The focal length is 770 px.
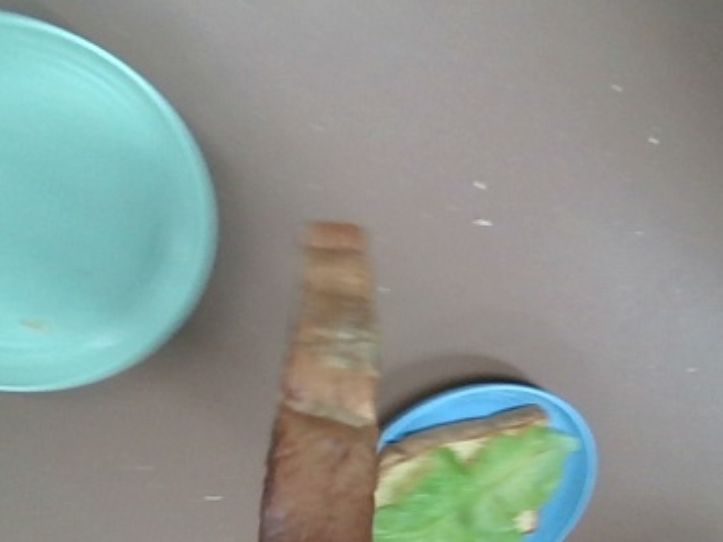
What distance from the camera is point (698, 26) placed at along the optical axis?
0.479 m

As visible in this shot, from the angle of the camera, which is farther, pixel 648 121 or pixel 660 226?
pixel 660 226

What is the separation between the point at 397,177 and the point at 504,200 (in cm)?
7.4

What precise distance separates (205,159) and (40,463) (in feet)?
0.743

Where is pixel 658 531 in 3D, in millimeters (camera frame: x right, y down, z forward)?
(265, 232, 660)

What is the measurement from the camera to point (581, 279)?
53.3 centimetres

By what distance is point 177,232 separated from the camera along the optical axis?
0.440 metres

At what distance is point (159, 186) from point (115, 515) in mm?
237

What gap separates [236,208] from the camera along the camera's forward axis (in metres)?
0.451

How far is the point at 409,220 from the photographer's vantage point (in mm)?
482

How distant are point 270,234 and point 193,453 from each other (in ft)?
0.538

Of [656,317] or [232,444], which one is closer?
[232,444]

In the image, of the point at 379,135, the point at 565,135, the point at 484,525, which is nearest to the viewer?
the point at 379,135

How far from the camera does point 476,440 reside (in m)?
0.541

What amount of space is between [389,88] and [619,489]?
0.392 metres

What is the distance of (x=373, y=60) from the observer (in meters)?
0.439

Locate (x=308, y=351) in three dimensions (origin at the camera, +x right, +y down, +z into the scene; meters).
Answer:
(-0.010, 0.016, 0.148)

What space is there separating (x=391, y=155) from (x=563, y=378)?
0.730ft

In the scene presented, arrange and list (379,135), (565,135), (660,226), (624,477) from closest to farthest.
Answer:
(379,135), (565,135), (660,226), (624,477)

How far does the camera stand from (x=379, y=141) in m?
0.458

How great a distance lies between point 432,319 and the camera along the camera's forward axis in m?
0.515

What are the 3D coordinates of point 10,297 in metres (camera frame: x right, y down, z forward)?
(-0.198, 0.016, 0.434)

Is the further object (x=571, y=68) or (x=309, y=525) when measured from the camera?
(x=571, y=68)
